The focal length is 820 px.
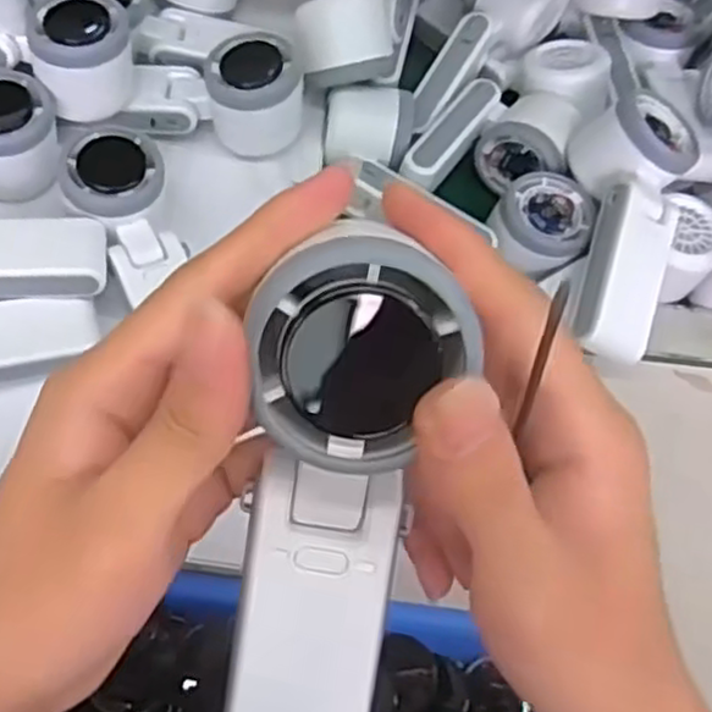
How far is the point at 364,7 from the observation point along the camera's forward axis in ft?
1.718

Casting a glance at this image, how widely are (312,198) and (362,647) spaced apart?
0.125 metres

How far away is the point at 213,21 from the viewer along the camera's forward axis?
539 millimetres

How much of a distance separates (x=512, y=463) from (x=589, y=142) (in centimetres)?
40.1

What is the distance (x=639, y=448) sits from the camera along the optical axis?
0.233 meters

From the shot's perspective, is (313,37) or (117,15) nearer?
(117,15)

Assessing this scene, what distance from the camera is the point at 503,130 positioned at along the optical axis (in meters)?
0.567

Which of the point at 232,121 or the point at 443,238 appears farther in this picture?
the point at 232,121

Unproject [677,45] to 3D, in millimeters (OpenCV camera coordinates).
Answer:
(223, -221, 624)

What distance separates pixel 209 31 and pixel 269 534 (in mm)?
410

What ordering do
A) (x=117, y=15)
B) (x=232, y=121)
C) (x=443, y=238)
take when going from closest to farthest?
(x=443, y=238)
(x=117, y=15)
(x=232, y=121)

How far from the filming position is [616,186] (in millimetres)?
516

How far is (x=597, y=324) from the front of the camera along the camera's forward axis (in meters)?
0.487

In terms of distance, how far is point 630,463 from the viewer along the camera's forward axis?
23.2 centimetres

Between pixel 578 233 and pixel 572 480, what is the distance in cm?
33.1

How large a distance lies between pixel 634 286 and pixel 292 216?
33.5 centimetres

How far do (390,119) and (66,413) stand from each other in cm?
38.9

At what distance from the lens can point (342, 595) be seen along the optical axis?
0.765 feet

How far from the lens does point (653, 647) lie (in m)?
0.232

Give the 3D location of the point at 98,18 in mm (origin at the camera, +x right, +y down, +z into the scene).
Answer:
(-149, -196, 456)

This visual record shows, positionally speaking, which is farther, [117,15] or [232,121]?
[232,121]

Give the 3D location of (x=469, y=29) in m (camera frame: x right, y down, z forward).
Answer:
(0.074, -0.221, 0.573)

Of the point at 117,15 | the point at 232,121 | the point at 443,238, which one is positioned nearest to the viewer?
the point at 443,238
